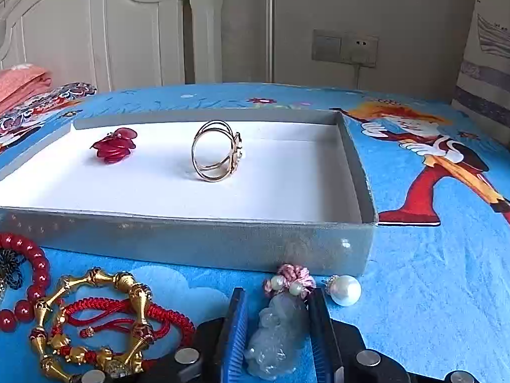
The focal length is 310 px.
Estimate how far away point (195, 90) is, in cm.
46.8
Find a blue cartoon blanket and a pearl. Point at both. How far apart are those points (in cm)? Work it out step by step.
Blue cartoon blanket: pixel (483, 278), depth ≈ 14.4 cm
Pearl: pixel (344, 289), depth ≈ 12.8 cm
Offset in the image plane ≈ 8.6 cm
Depth offset = 14.4 - 12.8 = 1.6 cm
Distance = √(offset in the image plane² + depth offset²) = √(8.6² + 1.6²) = 8.7 cm
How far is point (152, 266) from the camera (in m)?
0.150
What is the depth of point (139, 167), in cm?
23.4
